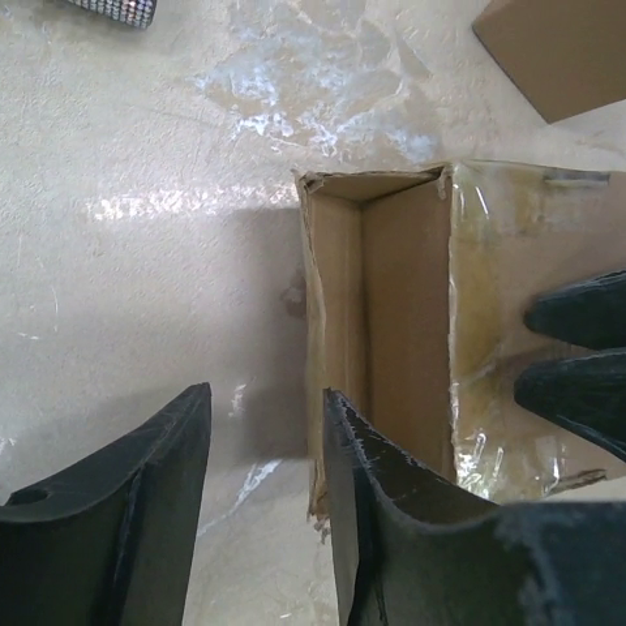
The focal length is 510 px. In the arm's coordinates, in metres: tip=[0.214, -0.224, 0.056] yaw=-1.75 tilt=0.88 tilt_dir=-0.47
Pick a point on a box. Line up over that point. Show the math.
Box: pixel (494, 300)
Going straight down, the gripper lands at: (230, 380)
Error right in the image ≈ 0.071 m
Error up in the image ≈ 0.029 m
Image right, in the arm's axes = (cos(yaw), sin(yaw)) = (cos(-1.75), sin(-1.75)) = (-0.178, -0.984)
Image up, in the arm's axes = (-sin(yaw), cos(yaw)) = (0.984, -0.178)
Move = error right · image right + error up · image up = 0.071 · (-0.178, -0.984) + 0.029 · (0.984, -0.178) = (0.016, -0.075) m
Goal = tip + move = (0.214, -0.224) + (0.016, -0.075) = (0.230, -0.299) m
Distance to move = √(0.016² + (-0.075)²) = 0.077 m
Already lined up (within 0.02 m)? 0.077 ≥ 0.02, so no
